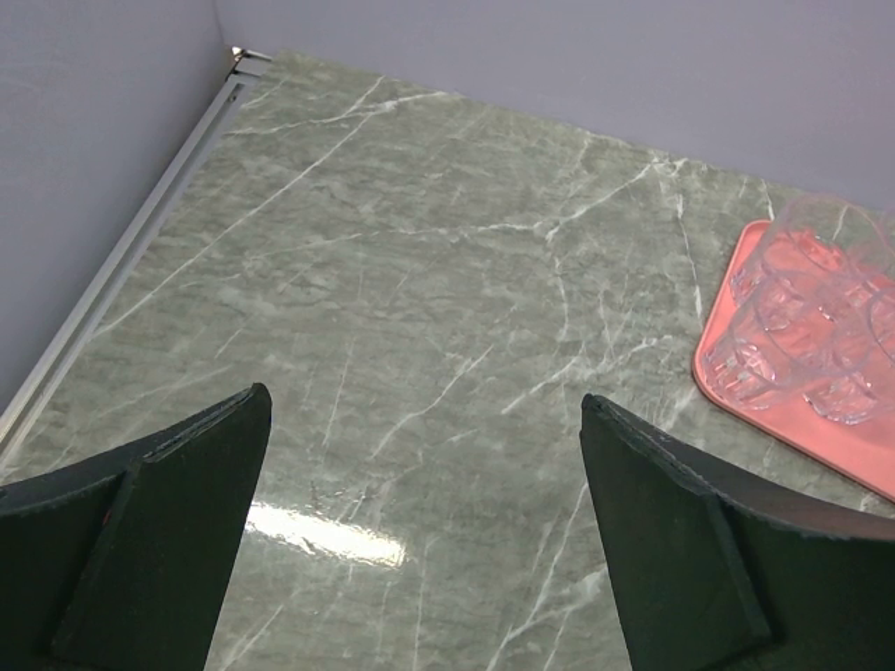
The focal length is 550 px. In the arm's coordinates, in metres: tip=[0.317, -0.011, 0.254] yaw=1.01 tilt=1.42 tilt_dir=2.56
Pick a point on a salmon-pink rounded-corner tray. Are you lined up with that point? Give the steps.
Salmon-pink rounded-corner tray: pixel (859, 450)
Where the gripper would land if it went straight down: (382, 552)
Gap right in the picture: about 0.371 m
Gap up in the picture: about 0.086 m
Picture right, in the arm's axes = (cos(yaw), sin(yaw)) = (cos(1.01), sin(1.01)) = (0.532, 0.847)
Picture up, in the arm's axes = (-sin(yaw), cos(yaw)) = (-0.847, 0.532)
Move = gap right * picture right + gap up * picture up = 0.371 * (0.532, 0.847) + 0.086 * (-0.847, 0.532) = (0.125, 0.360) m
New position = tip + move = (0.317, -0.011) + (0.125, 0.360) = (0.442, 0.349) m
Distance to move = sqrt(0.125^2 + 0.360^2) = 0.381 m
Lined up (within 0.02 m)? 0.381 >= 0.02, so no
